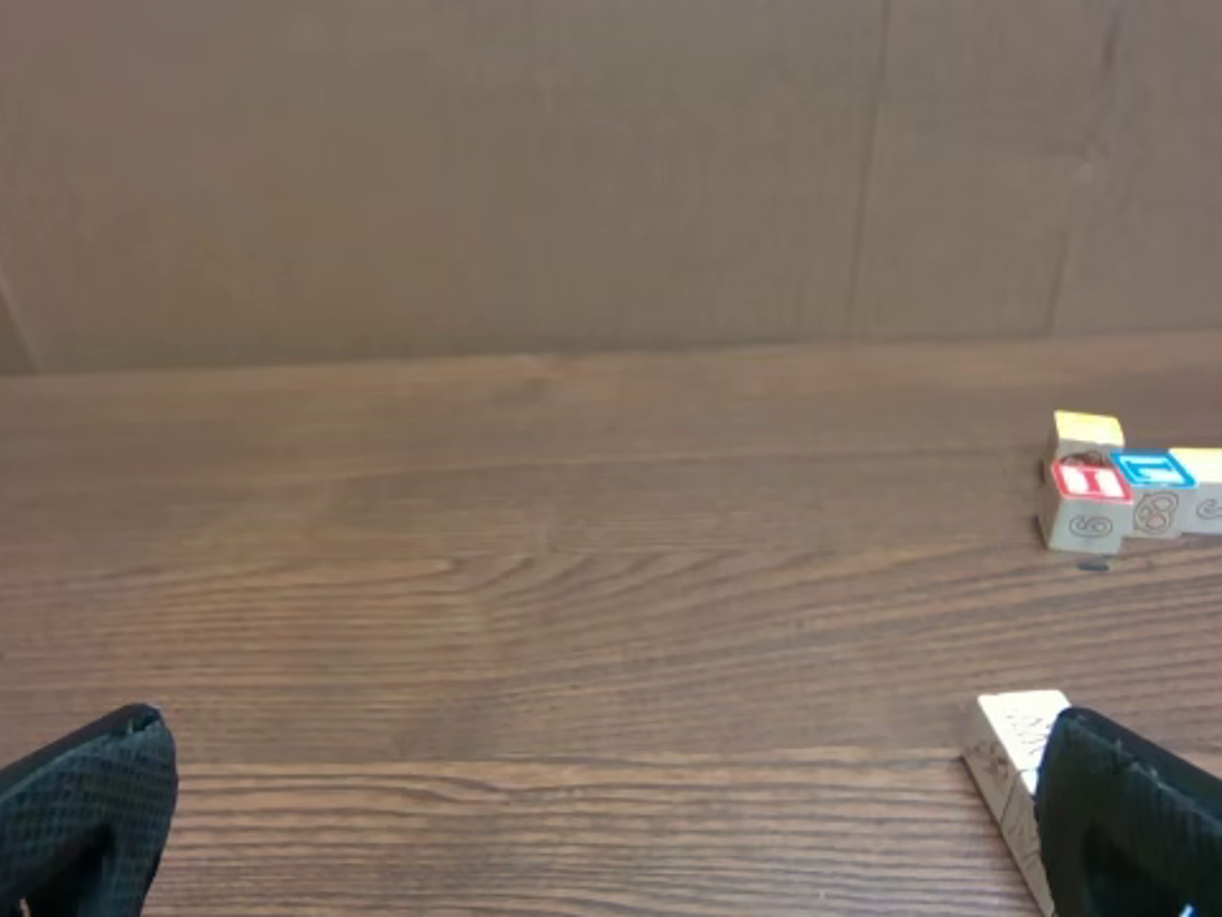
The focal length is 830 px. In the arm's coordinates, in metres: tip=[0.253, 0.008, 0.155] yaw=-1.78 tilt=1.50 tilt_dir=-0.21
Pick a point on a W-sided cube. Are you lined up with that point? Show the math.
W-sided cube: at (1159, 480)
Where the gripper would land if it went straight down: below the image
Gap right in the image ≈ 0.255 m
Gap up in the image ≈ 0.259 m
Image right, in the arm's axes = (cos(yaw), sin(yaw)) = (cos(-1.78), sin(-1.78)) = (-0.208, -0.978)
Image up, in the arm's axes = (-sin(yaw), cos(yaw)) = (0.978, -0.208)
Move = gap right × image right + gap up × image up = 0.255 × (-0.208, -0.978) + 0.259 × (0.978, -0.208) = (0.200, -0.303) m
Target = tip + move = (0.253, 0.008) + (0.200, -0.303) = (0.453, -0.295) m
Length of the move = √(0.200² + (-0.303)²) = 0.363 m
Lined up (within 0.02 m)? 0.363 ≥ 0.02, so no
